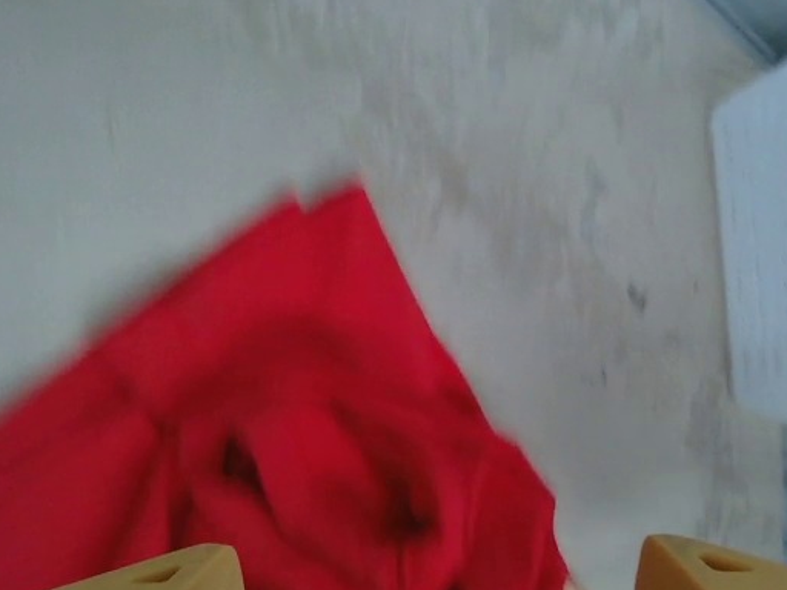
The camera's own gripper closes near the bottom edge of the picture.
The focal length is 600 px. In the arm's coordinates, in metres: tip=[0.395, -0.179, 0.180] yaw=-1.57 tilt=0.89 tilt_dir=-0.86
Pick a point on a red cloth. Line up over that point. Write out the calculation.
Red cloth: pixel (278, 412)
Spot straight below the gripper: (135, 469)
Gap right in the image ~ 0.042 m
Gap up in the image ~ 0.019 m
Image right, in the arm's axes = (cos(yaw), sin(yaw)) = (cos(-1.57), sin(-1.57)) = (0.001, -1.000)
Image up, in the arm's axes = (-sin(yaw), cos(yaw)) = (1.000, 0.001)
Move = gap right * image right + gap up * image up = 0.042 * (0.001, -1.000) + 0.019 * (1.000, 0.001) = (0.019, -0.042) m
Goal = tip + move = (0.395, -0.179) + (0.019, -0.042) = (0.414, -0.221) m
Length of the move = sqrt(0.019**2 + (-0.042)**2) = 0.046 m
Lined up to begin with (within 0.02 m)? 0.046 >= 0.02, so no
